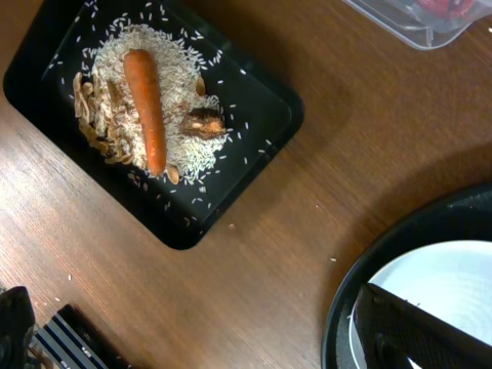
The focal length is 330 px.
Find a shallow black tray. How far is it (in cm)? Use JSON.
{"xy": [37, 82], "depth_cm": 38.0}
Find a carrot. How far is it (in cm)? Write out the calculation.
Location: (139, 67)
Opposite edges: (135, 49), (164, 167)
Apparent size = sqrt((164 - 135)^2 + (167 - 49)^2) = 122 px
True size ≈ 11.9 cm
Depth = focal length * true size / apparent size = 330 * 11.9 / 122 = 32.2 cm
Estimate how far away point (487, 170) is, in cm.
28.7
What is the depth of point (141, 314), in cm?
40.1
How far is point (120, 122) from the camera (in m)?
0.35
